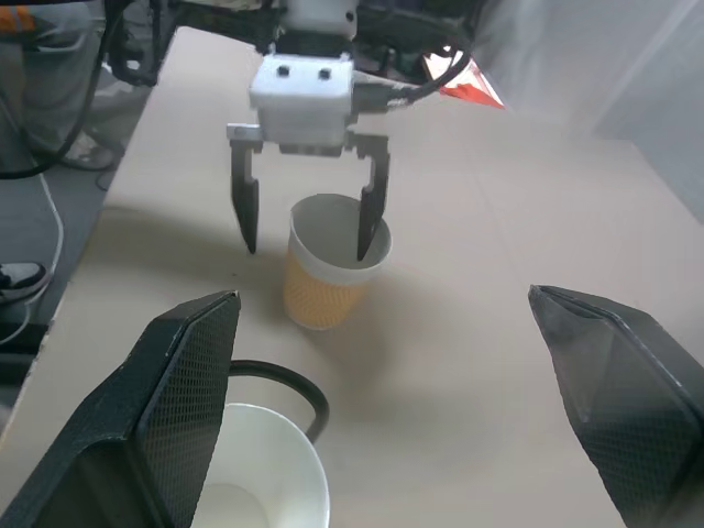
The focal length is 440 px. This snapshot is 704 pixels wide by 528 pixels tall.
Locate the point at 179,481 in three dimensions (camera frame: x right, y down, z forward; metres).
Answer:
(-0.026, 0.034, 0.068)

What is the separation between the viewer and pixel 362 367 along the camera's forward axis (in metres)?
0.33

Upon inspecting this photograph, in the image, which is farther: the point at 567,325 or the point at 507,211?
the point at 507,211

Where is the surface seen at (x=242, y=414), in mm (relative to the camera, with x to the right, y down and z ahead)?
(-44, 62, 181)

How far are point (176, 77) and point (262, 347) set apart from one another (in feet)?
1.24

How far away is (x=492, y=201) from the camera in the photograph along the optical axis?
0.54 m

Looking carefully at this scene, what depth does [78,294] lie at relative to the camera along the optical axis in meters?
0.30

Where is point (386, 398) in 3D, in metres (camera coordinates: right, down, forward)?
(0.028, 0.096, 0.314)

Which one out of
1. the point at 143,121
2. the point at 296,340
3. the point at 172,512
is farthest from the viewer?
the point at 143,121

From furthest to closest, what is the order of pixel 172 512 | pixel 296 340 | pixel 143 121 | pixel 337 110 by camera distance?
1. pixel 143 121
2. pixel 296 340
3. pixel 337 110
4. pixel 172 512

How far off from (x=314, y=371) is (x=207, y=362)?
0.784 feet

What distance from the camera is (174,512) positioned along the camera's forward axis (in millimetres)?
67

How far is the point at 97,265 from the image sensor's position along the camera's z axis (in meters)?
0.32

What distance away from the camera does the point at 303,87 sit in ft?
0.66

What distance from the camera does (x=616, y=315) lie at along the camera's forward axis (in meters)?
0.07

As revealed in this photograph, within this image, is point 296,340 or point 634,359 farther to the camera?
point 296,340

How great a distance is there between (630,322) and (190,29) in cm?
68.5

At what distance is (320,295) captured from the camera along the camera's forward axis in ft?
0.98

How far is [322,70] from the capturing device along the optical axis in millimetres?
213

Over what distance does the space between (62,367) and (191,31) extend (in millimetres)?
516

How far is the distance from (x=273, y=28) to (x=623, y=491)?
9.87 inches

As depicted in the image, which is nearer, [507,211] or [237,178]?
[237,178]

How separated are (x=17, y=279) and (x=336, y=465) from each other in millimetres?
1135
